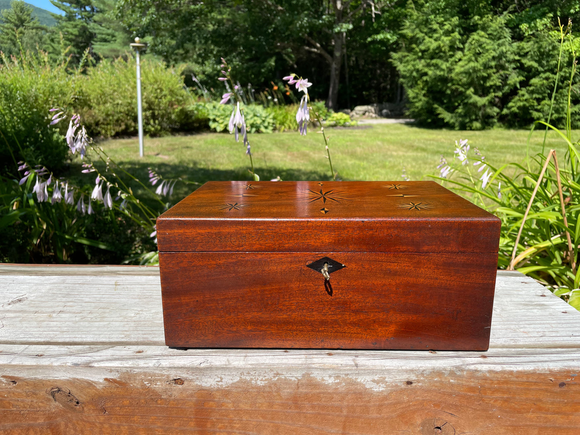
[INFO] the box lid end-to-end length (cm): 30.6
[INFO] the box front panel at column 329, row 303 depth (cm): 52.4
